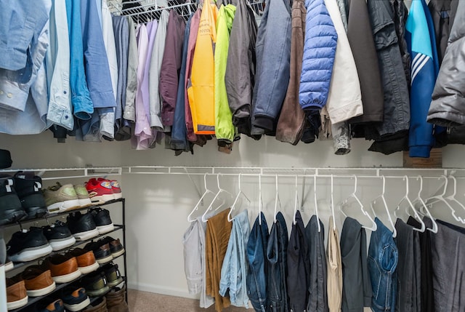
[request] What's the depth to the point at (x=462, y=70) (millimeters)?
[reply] 800 mm
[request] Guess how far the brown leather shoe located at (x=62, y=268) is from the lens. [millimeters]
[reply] 1262 mm
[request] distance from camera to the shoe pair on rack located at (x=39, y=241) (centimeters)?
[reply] 115.3 cm
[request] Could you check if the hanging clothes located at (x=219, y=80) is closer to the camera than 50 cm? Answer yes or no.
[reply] no
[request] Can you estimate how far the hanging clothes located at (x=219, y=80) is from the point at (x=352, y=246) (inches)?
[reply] 34.4 in
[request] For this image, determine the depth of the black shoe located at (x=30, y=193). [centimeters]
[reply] 114.5 cm
